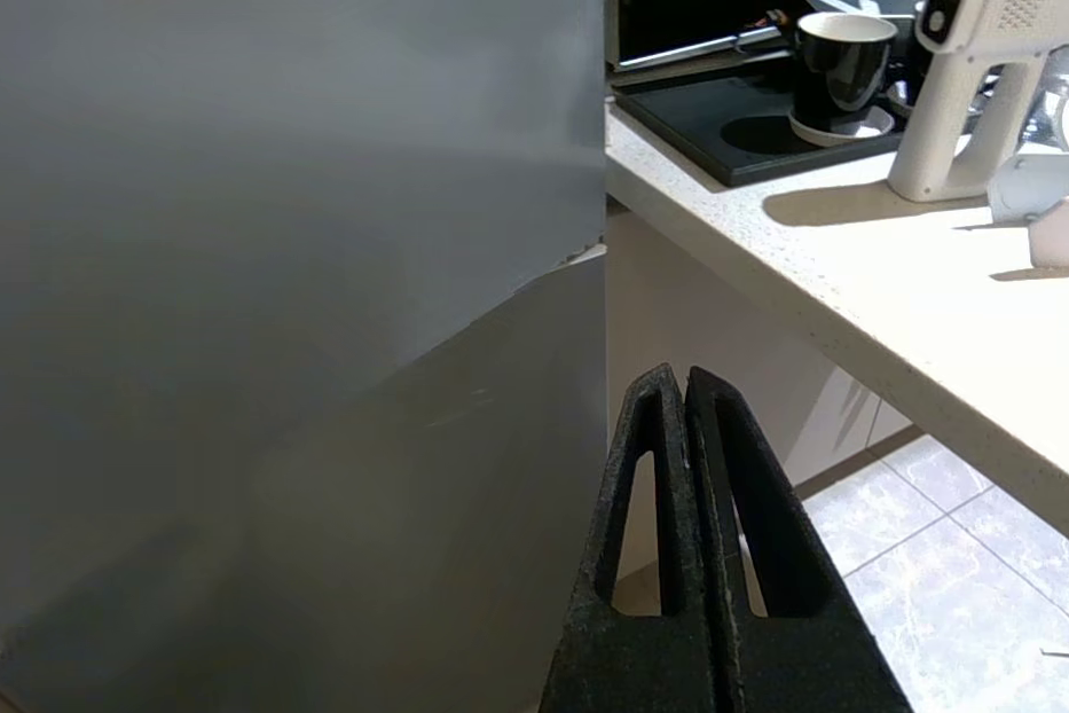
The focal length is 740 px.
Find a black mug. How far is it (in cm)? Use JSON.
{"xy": [842, 38], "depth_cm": 71.9}
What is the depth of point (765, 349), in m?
1.11
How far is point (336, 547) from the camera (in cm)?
74.7
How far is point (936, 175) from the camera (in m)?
0.65
